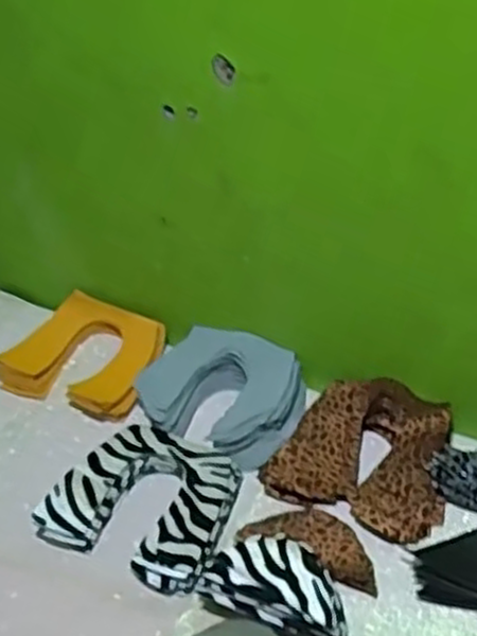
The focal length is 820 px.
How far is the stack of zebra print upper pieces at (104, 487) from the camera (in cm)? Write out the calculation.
Edges: (54, 483), (213, 555)
Real span ≈ 15.7 cm
Span in the image = √((213 − 54)² + (555 − 483)²) = 175 px
Depth = focal length × real span ÷ span in the image = 820 × 15.7 ÷ 175 = 73.6 cm
